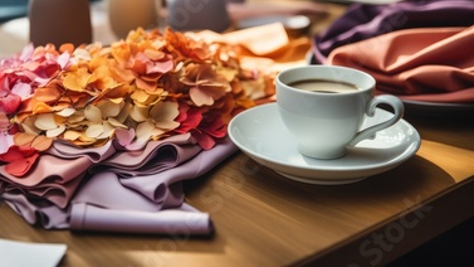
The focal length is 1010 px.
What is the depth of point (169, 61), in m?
0.928
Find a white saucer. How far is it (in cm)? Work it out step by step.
Pixel: (306, 169)
Edge pixels: (230, 136), (414, 154)
Apparent size = √((414 - 230)² + (154 - 136)²) = 185 px
Real size ≈ 16.0 cm
Distance from the camera = focal length × real size / apparent size = 1010 × 16.0 / 185 = 87.4 cm
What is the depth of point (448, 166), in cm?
87.7
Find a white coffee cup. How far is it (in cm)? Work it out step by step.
Pixel: (331, 108)
Edge pixels: (277, 100), (401, 117)
Apparent size = √((401 - 277)² + (117 - 100)²) = 125 px
Real size ≈ 10.7 cm
Distance from the camera = focal length × real size / apparent size = 1010 × 10.7 / 125 = 86.5 cm
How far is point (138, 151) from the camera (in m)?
0.872
